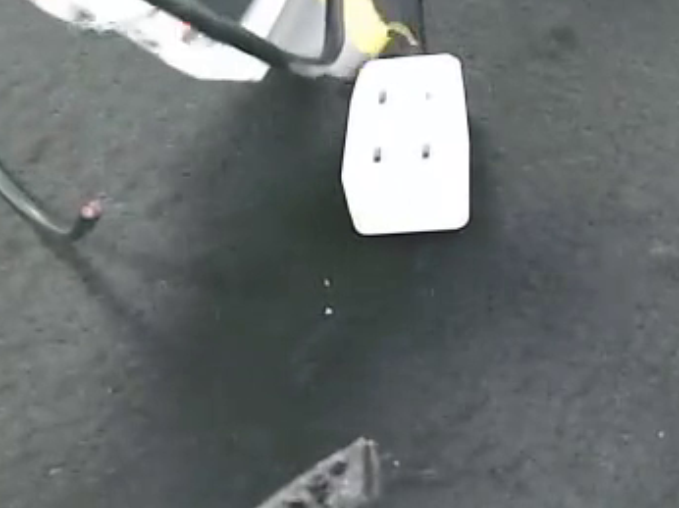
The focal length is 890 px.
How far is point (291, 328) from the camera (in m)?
0.218
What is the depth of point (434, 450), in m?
0.198
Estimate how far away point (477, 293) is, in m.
0.219
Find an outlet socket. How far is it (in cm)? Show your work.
Location: (407, 144)
Edge pixels: (344, 144), (468, 144)
Size in pixels = 468 - 344 = 124 px
Actual size ≈ 3.1 cm
Distance = focal length × actual size / size in pixels = 890 × 3.1 / 124 = 22.2 cm
